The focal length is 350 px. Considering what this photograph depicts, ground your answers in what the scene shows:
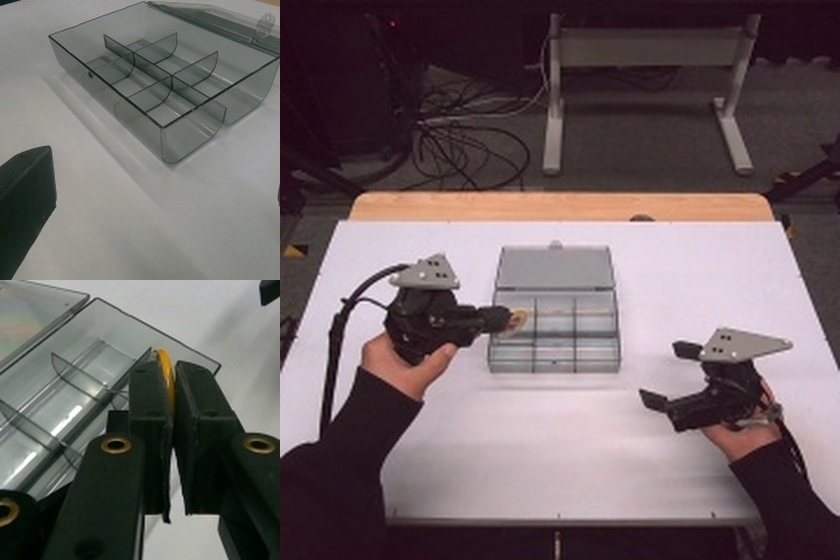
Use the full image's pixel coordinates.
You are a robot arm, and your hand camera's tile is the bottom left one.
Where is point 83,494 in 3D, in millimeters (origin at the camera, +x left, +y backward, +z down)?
(10, -63, 13)

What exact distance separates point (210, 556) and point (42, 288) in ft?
0.99

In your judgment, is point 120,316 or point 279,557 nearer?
point 279,557

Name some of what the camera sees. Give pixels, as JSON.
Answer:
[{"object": "thin yellow disc", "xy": [166, 374]}]

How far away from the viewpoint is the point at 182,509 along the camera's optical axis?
25.1cm

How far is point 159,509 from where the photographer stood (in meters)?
0.09

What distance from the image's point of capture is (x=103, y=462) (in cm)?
7.2

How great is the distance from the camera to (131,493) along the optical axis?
6.4 centimetres

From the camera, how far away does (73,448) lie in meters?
0.26

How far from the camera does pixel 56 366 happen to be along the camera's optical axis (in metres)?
0.29

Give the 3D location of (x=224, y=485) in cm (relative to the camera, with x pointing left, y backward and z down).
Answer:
(-2.0, -8.5, 1.6)

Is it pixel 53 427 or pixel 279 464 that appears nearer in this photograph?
pixel 279 464

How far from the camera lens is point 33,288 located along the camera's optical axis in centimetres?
36.2

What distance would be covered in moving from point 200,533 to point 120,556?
0.673 ft

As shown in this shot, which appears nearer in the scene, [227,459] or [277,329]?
[227,459]

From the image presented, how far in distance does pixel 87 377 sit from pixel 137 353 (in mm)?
62

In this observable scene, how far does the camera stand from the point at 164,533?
240 mm

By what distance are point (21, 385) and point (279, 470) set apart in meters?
0.24
